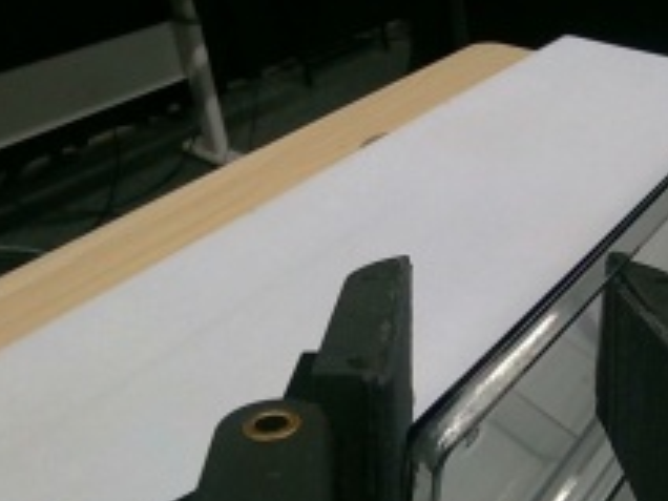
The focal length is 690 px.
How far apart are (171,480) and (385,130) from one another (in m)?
0.35

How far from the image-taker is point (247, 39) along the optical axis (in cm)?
231.1

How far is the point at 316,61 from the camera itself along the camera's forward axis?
2498mm

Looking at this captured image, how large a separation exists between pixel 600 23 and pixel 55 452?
3.674 feet

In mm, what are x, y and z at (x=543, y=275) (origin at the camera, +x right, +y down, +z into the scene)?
(114, 14, 359)

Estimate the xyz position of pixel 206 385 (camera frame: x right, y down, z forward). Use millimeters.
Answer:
(-57, 62, 325)

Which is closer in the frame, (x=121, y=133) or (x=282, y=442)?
(x=282, y=442)

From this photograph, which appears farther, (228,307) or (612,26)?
(612,26)

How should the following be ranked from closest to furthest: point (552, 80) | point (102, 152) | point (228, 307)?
point (228, 307)
point (552, 80)
point (102, 152)

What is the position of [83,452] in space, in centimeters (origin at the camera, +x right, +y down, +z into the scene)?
(-10.2, 8.4, 30.2)

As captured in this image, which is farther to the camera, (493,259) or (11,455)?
(493,259)

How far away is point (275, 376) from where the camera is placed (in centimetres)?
32.3

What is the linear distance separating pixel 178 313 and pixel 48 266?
0.13 meters

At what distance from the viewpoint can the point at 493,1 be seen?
4.555 feet

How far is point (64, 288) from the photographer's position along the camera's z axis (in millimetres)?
439

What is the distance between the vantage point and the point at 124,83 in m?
1.75

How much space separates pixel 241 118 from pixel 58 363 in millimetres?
1900

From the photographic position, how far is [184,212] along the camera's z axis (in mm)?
493

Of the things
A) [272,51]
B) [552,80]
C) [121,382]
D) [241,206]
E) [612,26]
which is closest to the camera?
[121,382]

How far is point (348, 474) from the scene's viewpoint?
7.7 cm

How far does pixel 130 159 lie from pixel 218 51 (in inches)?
19.14

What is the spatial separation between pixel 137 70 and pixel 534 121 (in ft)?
4.69

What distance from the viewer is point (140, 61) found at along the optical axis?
1.75 m
